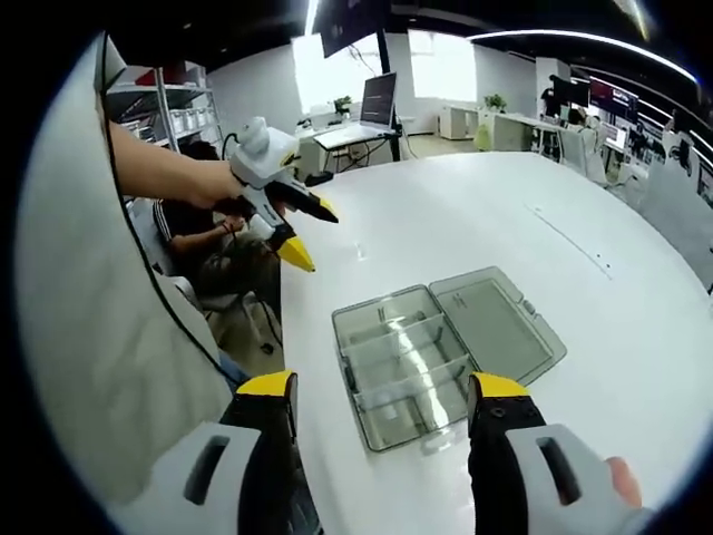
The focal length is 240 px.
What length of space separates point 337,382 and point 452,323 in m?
0.14

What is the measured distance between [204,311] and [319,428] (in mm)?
1088

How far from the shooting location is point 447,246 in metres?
0.40

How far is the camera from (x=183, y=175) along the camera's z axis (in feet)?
0.71

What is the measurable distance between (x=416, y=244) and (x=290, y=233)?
0.23 meters

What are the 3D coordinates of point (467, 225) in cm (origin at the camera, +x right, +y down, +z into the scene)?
(18.6, -9.2, 44.3)

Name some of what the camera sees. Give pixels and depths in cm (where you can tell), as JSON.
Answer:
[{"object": "smoky transparent plastic compartment box", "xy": [406, 361]}, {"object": "round white table", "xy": [480, 213], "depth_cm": 47.5}]

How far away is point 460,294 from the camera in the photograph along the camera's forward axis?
0.944 feet

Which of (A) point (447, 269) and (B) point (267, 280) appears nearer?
(A) point (447, 269)

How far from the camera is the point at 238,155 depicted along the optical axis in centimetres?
22.1

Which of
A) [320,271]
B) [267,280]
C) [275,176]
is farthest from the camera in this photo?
[267,280]

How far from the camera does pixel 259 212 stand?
24.6 centimetres

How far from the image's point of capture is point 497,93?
3.51 m

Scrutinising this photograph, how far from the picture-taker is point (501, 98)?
2849 mm

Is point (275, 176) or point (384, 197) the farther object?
point (384, 197)

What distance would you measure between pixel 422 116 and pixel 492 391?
197.33 inches

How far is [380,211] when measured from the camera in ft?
1.72

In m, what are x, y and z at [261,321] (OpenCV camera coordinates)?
(-0.675, 0.297, 1.260)
